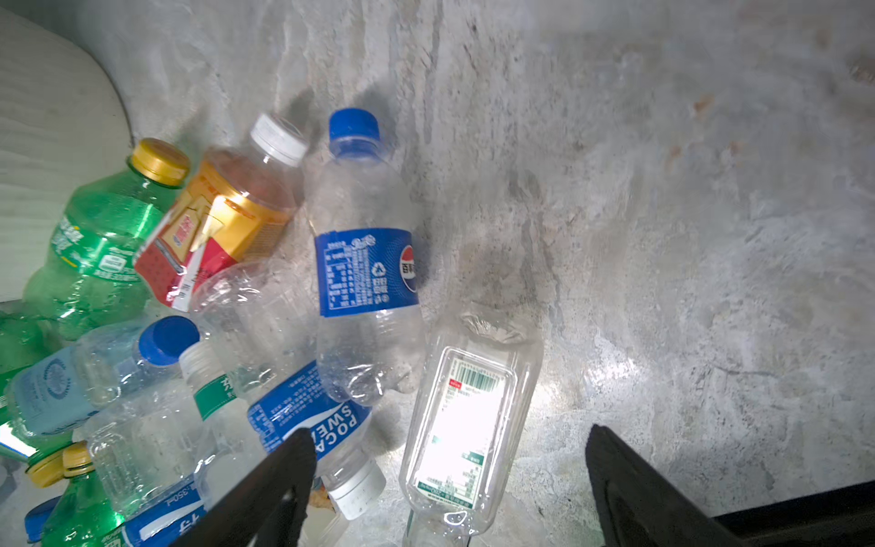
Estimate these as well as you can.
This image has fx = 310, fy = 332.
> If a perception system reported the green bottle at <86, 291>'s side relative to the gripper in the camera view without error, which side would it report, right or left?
left
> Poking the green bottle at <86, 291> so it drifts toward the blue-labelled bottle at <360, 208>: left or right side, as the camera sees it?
left
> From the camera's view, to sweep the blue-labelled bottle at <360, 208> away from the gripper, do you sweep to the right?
no
